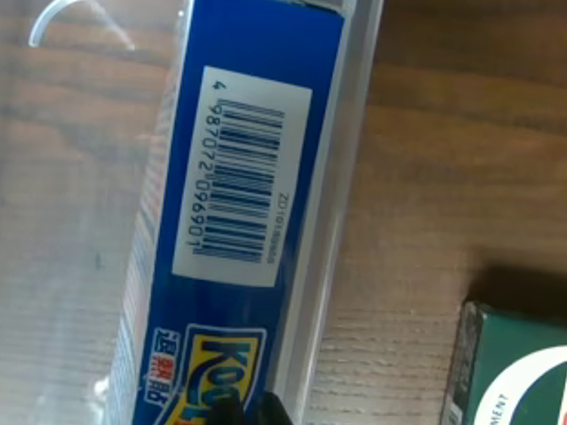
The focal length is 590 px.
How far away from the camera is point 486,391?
17.5 centimetres

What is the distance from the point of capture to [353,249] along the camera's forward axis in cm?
20.2

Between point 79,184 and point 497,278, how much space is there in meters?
0.15

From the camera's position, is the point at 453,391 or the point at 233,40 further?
the point at 453,391

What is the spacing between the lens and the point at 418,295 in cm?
20.1

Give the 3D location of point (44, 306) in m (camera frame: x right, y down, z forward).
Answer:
(-0.088, 0.034, 0.210)

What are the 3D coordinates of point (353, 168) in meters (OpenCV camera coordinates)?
(0.023, -0.015, 0.201)

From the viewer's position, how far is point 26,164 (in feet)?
0.69

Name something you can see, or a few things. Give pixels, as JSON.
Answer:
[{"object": "barcode", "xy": [215, 247]}]

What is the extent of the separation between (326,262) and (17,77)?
0.13m

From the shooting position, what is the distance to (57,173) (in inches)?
8.18

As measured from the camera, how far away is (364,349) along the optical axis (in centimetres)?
20.3

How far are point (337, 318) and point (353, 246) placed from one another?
26 millimetres

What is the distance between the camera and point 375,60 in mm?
200

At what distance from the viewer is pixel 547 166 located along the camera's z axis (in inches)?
7.74

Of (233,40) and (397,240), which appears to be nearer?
(233,40)

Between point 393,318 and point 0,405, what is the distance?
14.8cm
